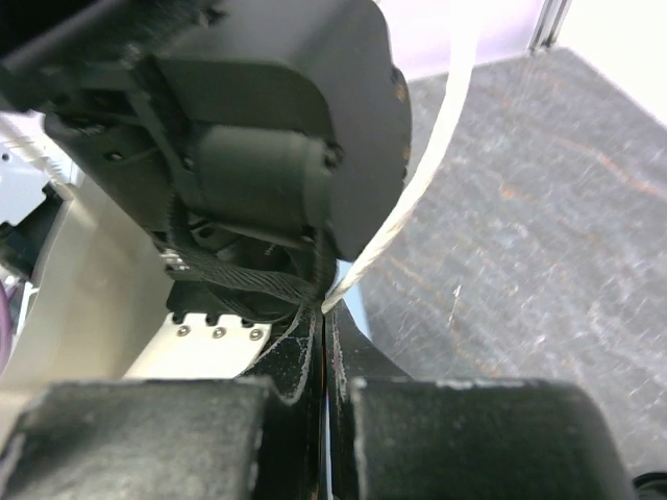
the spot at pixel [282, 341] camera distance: 10cm
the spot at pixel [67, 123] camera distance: 12cm
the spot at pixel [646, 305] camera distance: 41cm
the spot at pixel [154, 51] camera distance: 9cm
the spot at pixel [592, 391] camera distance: 37cm
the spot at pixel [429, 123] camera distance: 59cm
